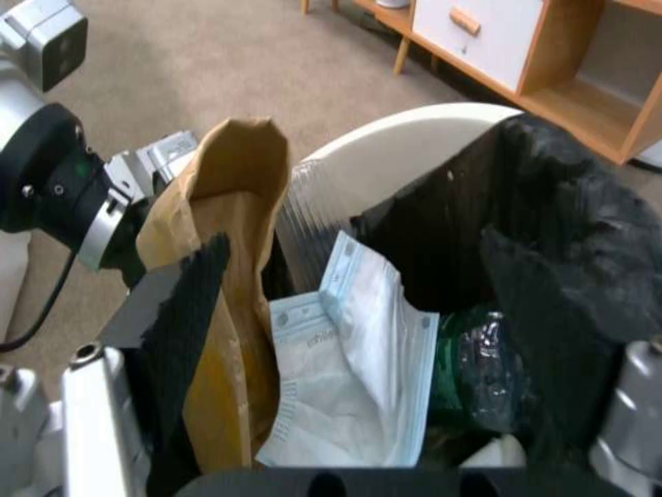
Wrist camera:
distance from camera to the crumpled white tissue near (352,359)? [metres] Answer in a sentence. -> From the lens, the crumpled white tissue near (352,359) is about 0.190 metres away.
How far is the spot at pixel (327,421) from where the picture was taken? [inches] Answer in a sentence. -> The estimated depth of the spot at pixel (327,421) from the camera is 7.4 inches.
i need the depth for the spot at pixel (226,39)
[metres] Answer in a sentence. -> The spot at pixel (226,39) lies at roughly 1.555 metres from the camera.
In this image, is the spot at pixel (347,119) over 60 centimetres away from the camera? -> yes
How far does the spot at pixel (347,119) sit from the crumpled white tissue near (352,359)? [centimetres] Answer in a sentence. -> The spot at pixel (347,119) lies at a distance from the crumpled white tissue near (352,359) of about 106.2 centimetres.
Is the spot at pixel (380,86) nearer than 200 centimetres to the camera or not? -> yes
